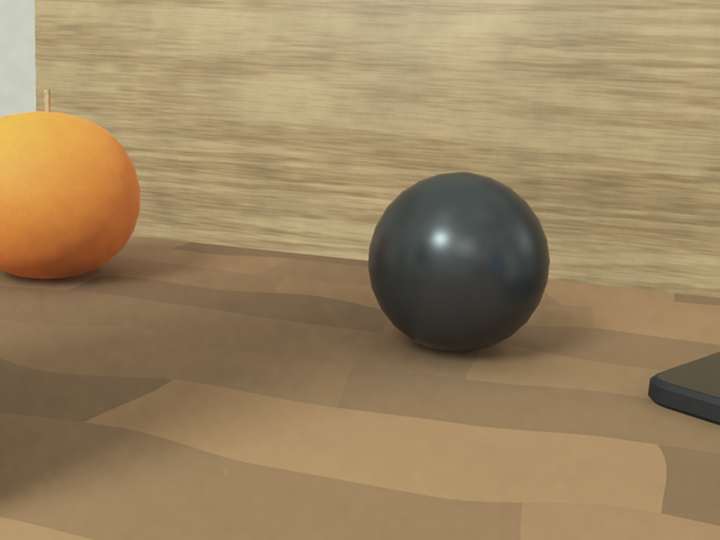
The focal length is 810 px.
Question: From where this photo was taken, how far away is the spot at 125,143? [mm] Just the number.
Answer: 655

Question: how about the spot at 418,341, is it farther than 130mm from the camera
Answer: Yep.

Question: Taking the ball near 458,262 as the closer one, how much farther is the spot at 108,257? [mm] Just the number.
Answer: 110

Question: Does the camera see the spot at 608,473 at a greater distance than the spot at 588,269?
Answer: Nope.

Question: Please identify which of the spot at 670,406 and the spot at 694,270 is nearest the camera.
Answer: spot at 670,406

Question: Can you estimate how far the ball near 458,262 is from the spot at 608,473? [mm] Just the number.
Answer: 89

